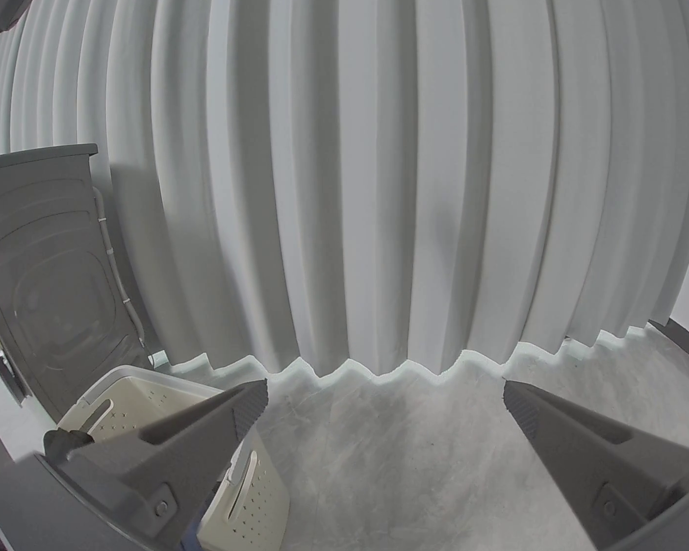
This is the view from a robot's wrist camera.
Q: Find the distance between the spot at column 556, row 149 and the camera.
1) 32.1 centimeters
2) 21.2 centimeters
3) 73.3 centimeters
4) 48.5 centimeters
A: 4
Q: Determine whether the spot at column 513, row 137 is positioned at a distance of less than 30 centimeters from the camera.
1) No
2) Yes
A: 1
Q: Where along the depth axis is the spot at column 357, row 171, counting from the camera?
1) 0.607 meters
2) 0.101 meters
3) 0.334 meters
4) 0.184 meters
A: 1
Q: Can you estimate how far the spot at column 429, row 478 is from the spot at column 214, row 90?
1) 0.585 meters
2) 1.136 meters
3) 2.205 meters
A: 2
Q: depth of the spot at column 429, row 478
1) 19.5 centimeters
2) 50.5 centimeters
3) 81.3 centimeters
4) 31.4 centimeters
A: 2
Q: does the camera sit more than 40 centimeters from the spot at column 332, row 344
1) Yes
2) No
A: 1
